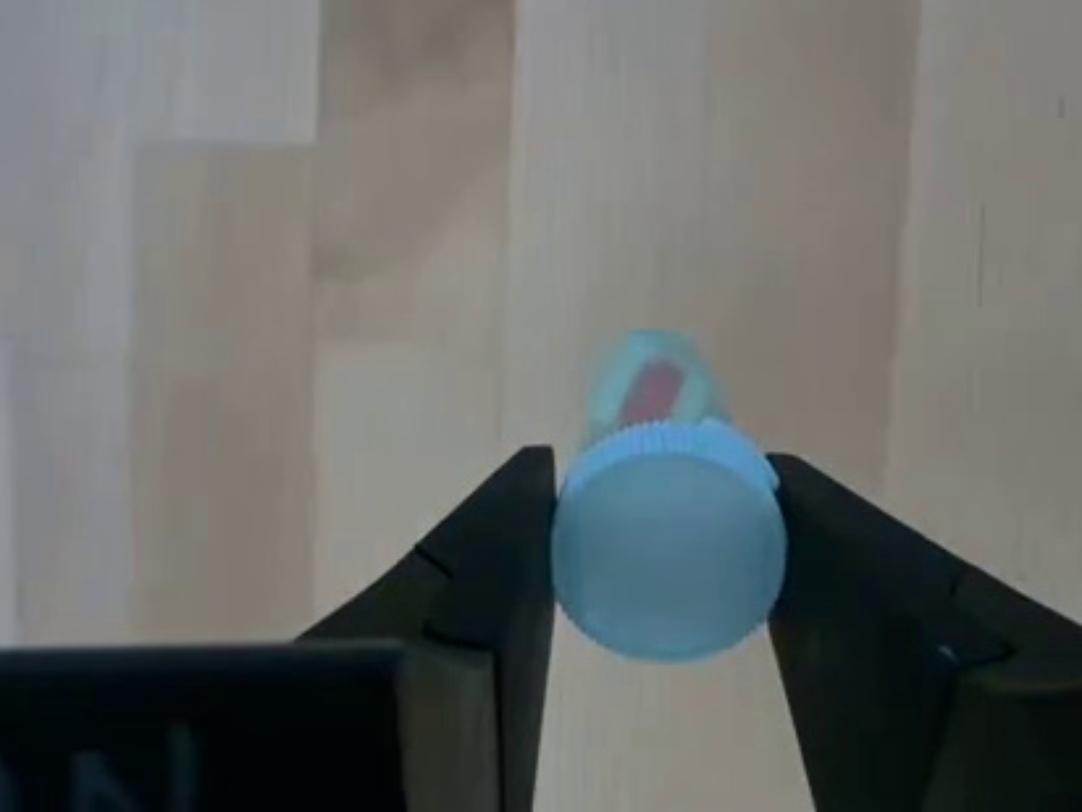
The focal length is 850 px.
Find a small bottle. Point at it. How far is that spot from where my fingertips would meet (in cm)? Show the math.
Where the fingertips would meet: pixel (672, 496), depth ≈ 11.0 cm
Small bottle: pixel (670, 521), depth ≈ 8.9 cm
Ahead = object depth − fingertip depth = 8.9 − 11.0 = -2.1 cm
Right of the fingertips ≈ -0.2 cm
Down from the fingertips ≈ -0.1 cm
Straight-line distance = √(ahead² + right² + down²) = √((-2.1)² + (-0.2)² + (-0.1)²) = 2.1 cm
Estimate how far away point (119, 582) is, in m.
0.220
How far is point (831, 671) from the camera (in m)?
0.079
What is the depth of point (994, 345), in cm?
19.8
